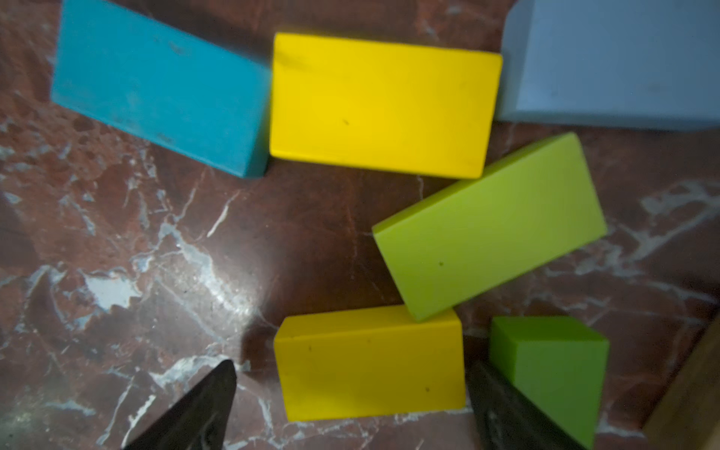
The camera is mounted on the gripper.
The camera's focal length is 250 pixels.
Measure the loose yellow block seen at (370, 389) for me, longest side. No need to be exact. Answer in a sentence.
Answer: A ruler laid along the loose yellow block seen at (370, 389) would read about 60 mm.
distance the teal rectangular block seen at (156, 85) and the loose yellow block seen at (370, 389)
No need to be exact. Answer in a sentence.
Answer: Taking depth into account, the teal rectangular block seen at (156, 85) and the loose yellow block seen at (370, 389) are 108 mm apart.
